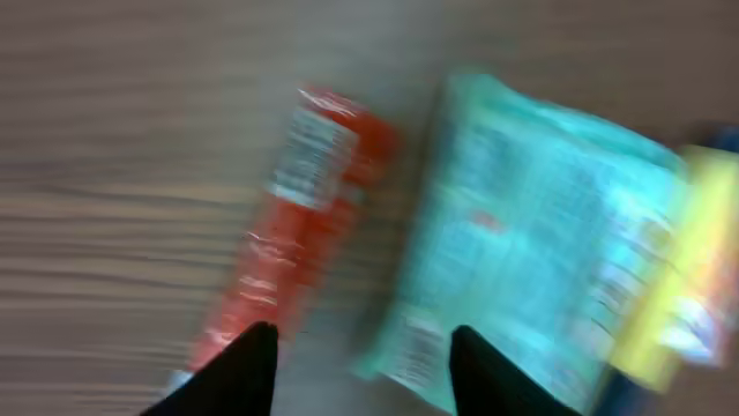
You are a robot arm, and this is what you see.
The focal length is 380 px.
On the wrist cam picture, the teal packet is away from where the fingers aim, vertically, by 27 millimeters up.
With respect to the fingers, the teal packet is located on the right.
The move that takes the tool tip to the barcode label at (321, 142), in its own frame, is 18 millimeters to the left, 33 millimeters up and 71 millimeters forward.
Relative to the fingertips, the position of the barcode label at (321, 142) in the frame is higher.
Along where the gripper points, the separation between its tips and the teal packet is 39 millimeters.
